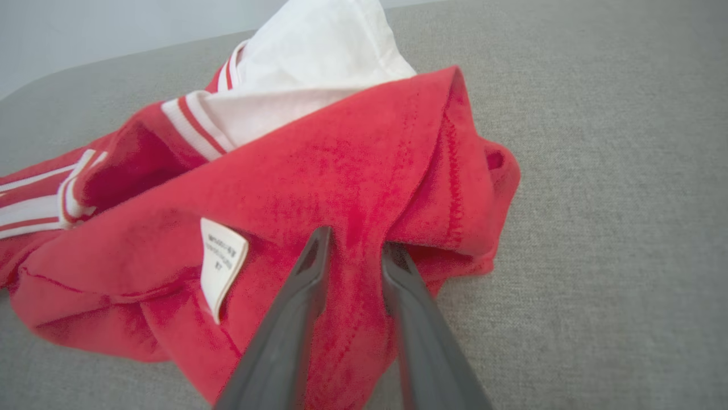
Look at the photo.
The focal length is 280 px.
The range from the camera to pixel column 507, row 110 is 16.8 cm.
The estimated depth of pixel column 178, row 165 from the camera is 12.7 cm.
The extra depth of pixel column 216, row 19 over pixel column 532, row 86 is 28.1 cm.
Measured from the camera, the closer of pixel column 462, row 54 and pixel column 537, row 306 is pixel column 537, row 306.
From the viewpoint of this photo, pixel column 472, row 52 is 20.6 cm away.
